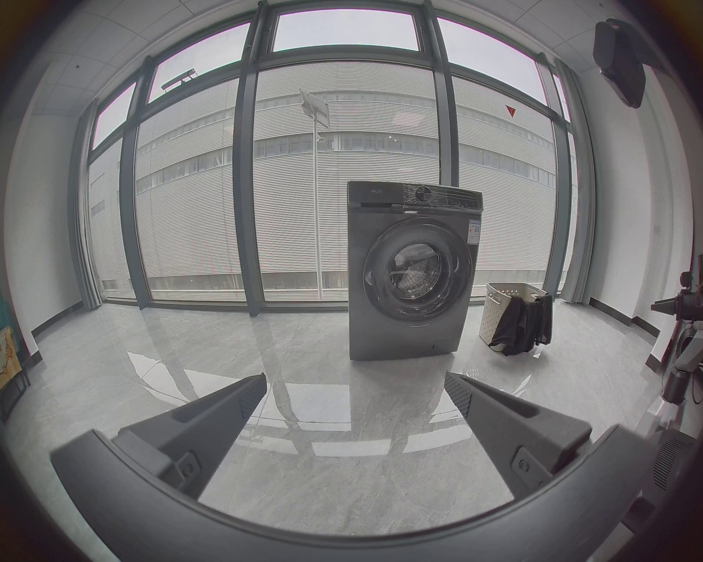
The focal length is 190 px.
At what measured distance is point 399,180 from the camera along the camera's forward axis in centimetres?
123.8

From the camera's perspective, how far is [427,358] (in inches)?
36.33

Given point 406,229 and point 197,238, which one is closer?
point 406,229

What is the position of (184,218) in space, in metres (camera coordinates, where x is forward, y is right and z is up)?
(1.266, -1.436, 0.536)

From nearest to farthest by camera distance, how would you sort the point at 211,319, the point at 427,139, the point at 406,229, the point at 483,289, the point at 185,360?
the point at 406,229 → the point at 185,360 → the point at 427,139 → the point at 211,319 → the point at 483,289

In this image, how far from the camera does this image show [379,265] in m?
0.761

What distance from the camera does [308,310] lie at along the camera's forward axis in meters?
1.463

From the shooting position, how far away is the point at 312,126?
1109mm

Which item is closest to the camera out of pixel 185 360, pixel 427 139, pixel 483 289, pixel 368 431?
pixel 368 431

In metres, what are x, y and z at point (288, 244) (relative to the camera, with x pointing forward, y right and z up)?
(1.372, -0.466, 0.274)

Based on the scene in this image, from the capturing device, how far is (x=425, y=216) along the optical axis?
2.291 ft

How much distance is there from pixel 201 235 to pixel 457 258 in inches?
72.15

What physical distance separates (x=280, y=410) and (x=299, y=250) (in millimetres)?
1063

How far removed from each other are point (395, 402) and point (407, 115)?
177.2 cm

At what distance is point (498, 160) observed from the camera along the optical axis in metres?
1.171

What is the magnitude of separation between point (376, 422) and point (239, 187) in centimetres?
151.1

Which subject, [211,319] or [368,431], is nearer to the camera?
[368,431]

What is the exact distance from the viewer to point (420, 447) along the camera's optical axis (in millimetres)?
484

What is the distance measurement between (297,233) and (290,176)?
1.389ft

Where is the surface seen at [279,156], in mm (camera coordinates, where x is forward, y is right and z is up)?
(1171, -515, 900)

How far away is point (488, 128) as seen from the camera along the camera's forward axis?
1062 millimetres

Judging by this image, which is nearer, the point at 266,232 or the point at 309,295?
the point at 266,232

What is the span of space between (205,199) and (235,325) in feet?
3.422
